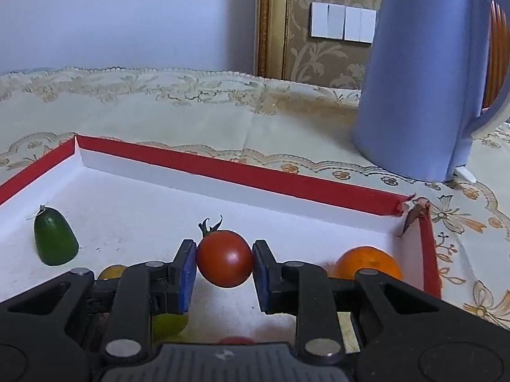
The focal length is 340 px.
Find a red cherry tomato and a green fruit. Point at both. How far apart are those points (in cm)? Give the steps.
Red cherry tomato: pixel (223, 252), depth ~ 13.0 cm
Green fruit: pixel (57, 244), depth ~ 20.6 cm
Gap in the image plane ~ 11.4 cm
Depth gap = 20.6 - 13.0 = 7.6 cm
Straight-line distance = sqrt(gap in the image plane**2 + depth gap**2) = sqrt(11.4**2 + 7.6**2) = 13.7 cm
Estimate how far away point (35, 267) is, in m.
0.208
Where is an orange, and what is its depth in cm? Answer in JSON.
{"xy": [364, 257], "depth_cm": 18.1}
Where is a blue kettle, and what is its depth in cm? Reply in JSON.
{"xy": [420, 119], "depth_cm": 29.2}
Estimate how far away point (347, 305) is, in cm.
8.6
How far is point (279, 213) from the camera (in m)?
0.265
